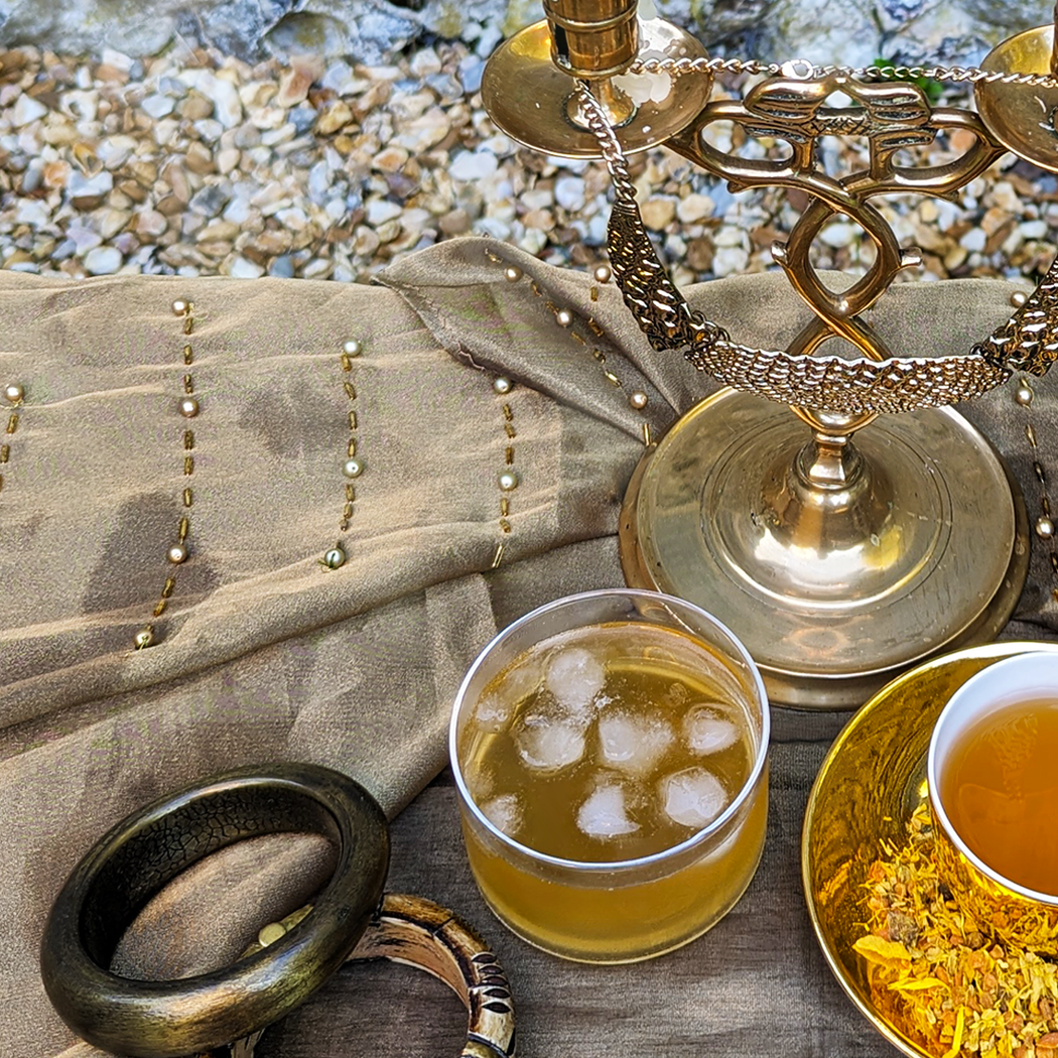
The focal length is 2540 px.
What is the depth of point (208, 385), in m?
0.864
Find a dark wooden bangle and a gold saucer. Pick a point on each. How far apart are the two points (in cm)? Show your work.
Dark wooden bangle: at (175, 852), depth ≈ 72.3 cm
Gold saucer: at (897, 790), depth ≈ 74.0 cm
Difference in the image plane ≈ 20.6 cm
Depth difference = 74.0 − 72.3 = 1.7 cm
Straight-line distance = √(difference in the image plane² + depth difference²) = √(20.6² + 1.7²) = 20.7 cm
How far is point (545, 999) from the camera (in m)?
0.722
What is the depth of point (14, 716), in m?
0.761
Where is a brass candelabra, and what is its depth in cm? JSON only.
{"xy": [836, 414], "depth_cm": 78.3}
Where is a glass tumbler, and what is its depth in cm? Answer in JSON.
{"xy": [613, 775], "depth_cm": 69.9}
